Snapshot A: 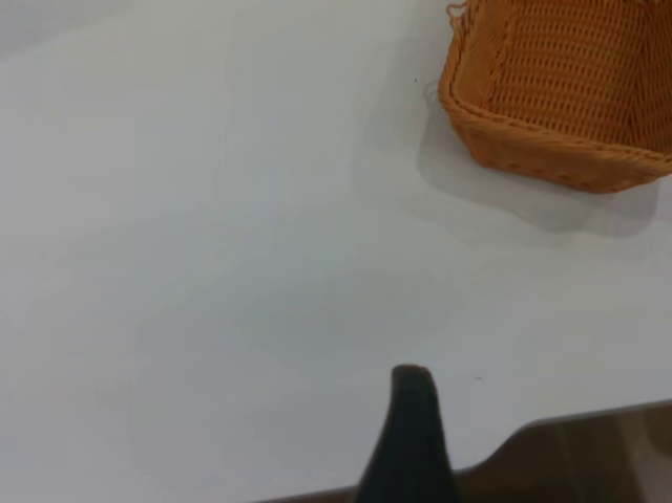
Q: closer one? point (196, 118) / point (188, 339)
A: point (188, 339)
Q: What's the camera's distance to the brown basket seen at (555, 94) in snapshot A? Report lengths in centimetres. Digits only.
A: 58.5
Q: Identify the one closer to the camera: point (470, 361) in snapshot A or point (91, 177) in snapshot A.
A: point (470, 361) in snapshot A
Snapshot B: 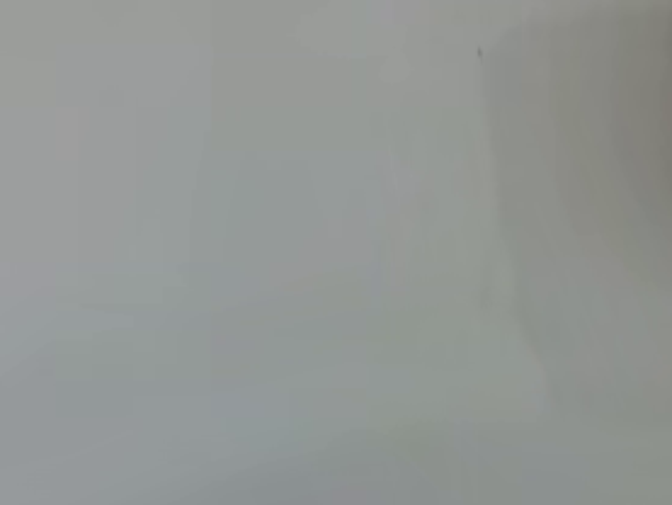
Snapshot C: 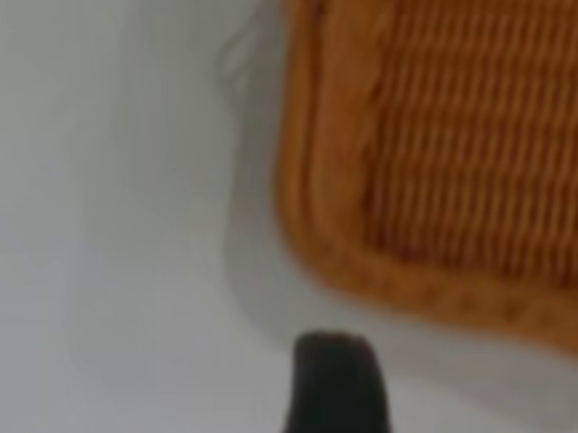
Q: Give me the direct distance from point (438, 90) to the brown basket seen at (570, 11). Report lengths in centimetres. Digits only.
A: 6.4
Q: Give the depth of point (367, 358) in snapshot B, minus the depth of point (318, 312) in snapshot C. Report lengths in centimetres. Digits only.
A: 8.1
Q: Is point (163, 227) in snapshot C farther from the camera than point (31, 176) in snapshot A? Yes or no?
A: no
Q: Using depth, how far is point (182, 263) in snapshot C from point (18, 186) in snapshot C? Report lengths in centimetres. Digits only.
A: 7.0
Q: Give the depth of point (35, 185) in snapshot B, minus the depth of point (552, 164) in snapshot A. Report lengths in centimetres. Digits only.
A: 13.6
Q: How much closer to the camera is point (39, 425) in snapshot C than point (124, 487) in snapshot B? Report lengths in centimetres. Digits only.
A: 8.2
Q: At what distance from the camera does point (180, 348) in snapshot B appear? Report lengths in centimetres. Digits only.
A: 58.6
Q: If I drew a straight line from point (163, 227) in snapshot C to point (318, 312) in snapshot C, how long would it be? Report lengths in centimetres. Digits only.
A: 6.7
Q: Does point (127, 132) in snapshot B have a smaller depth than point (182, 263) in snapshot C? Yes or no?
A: no
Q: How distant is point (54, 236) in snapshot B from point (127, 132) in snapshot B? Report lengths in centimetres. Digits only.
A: 5.9
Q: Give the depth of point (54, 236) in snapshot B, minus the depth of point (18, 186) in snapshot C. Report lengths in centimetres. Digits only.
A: 12.3
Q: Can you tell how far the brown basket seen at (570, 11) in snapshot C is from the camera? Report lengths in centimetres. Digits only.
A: 53.0
